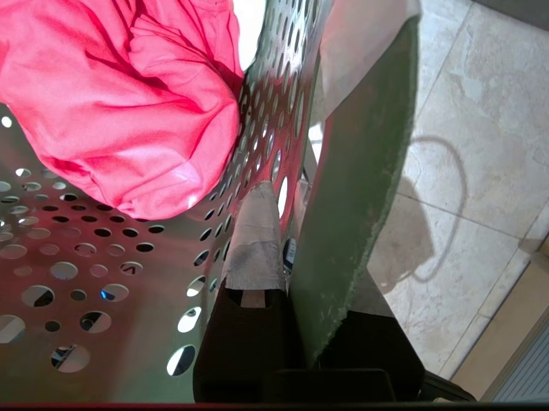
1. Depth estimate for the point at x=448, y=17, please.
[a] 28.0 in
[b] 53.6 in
[a]
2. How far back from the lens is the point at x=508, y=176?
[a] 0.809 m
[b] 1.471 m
[a]
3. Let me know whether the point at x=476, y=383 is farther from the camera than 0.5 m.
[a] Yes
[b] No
[a]
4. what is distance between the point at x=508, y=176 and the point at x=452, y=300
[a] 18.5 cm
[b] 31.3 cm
[b]
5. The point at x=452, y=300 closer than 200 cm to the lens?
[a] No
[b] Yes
[b]
